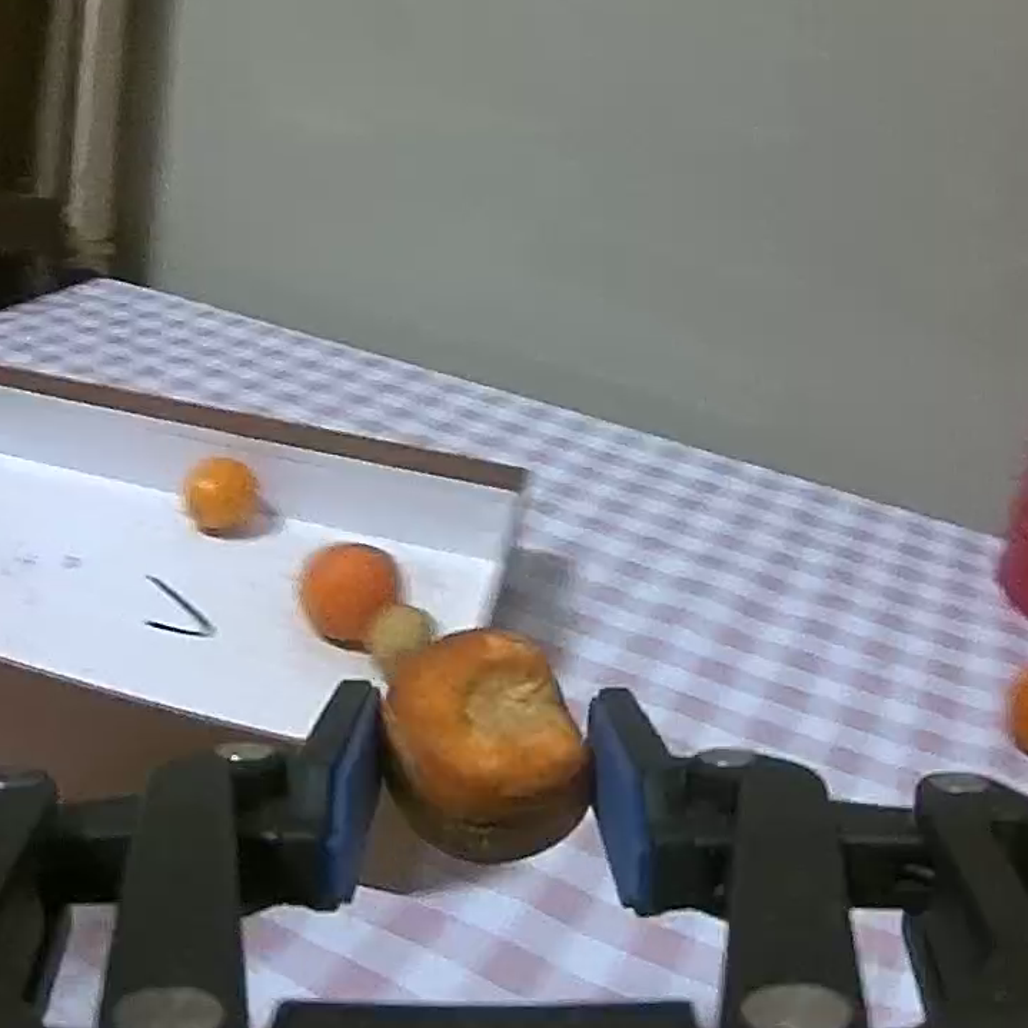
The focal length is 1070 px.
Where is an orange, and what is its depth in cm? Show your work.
Pixel: (349, 582)
Endpoints: (314, 628), (378, 549)
Span in pixels = sqrt((378 - 314)^2 + (628 - 549)^2) = 102 px
Physical span ≈ 3.7 cm
Depth = focal length * physical span / span in pixels = 1070 * 3.7 / 102 = 38.8 cm
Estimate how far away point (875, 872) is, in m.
0.09
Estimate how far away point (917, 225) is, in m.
0.58
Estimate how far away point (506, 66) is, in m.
0.68
